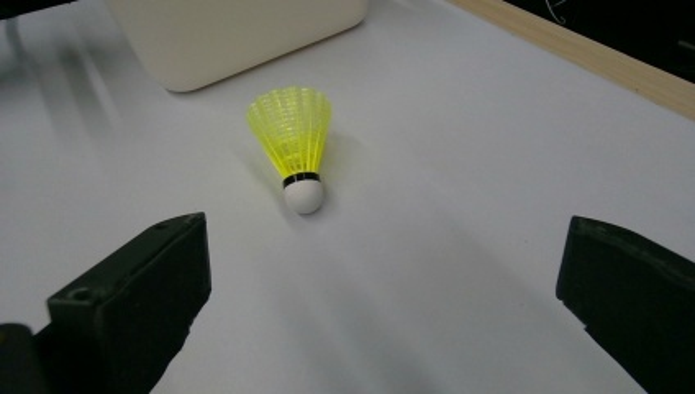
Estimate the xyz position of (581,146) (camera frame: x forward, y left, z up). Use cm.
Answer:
(28.1, -18.6, 3.9)

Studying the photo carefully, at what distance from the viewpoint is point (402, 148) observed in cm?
28.8

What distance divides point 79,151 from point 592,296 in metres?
0.36

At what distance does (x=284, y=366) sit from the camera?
0.634 feet

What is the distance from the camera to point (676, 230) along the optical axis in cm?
23.1

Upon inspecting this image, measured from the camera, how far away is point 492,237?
23.5 cm

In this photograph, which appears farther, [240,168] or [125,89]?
[125,89]

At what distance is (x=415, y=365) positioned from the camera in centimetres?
19.1

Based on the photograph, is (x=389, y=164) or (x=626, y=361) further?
(x=389, y=164)

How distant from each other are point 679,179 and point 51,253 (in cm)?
44.5

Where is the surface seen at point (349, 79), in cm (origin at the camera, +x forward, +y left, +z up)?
(34.6, -0.3, 11.3)

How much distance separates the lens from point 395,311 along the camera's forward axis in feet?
0.68

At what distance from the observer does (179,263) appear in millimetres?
65

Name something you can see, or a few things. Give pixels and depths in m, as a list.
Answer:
- shuttlecock (294,140): 0.245 m

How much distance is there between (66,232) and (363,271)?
0.21 metres

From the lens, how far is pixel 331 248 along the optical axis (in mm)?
235

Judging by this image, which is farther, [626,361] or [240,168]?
[240,168]

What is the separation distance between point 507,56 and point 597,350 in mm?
283
